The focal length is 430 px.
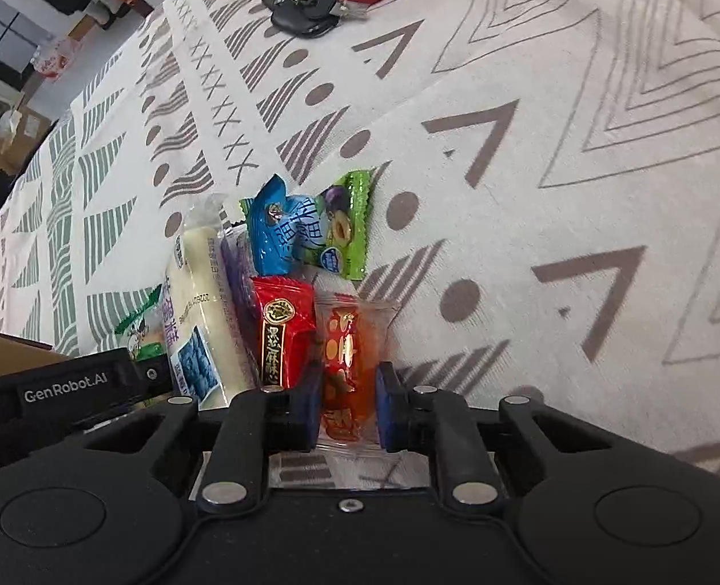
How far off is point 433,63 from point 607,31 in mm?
89

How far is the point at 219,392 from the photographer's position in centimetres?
15.9

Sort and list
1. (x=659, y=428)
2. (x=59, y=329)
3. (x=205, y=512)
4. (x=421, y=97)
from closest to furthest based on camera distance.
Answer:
(x=205, y=512)
(x=659, y=428)
(x=421, y=97)
(x=59, y=329)

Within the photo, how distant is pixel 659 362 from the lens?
11.9cm

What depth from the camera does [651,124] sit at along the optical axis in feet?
0.423

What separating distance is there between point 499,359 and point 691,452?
83 millimetres

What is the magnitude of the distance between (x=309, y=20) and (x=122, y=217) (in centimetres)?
19.6

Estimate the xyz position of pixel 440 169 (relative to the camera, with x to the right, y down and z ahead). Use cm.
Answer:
(3.5, -5.2, 17.6)

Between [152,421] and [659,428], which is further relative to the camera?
[659,428]

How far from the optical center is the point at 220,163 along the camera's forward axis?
0.243 metres

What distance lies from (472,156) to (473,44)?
0.065m

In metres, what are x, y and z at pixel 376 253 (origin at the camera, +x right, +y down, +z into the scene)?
(0.007, -0.017, 0.181)

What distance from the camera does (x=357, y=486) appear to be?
16.1 centimetres

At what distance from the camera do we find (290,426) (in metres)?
0.091

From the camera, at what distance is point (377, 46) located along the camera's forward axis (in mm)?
210

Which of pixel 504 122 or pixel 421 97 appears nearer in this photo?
pixel 504 122

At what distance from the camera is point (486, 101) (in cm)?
17.1

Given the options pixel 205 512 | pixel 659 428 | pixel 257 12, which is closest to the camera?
pixel 205 512

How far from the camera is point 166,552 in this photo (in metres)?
0.043

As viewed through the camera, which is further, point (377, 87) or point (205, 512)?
point (377, 87)

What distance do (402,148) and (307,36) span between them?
0.123m

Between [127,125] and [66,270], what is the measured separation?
0.460ft

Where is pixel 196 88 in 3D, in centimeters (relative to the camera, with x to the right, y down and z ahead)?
(-12.3, -15.3, 27.8)
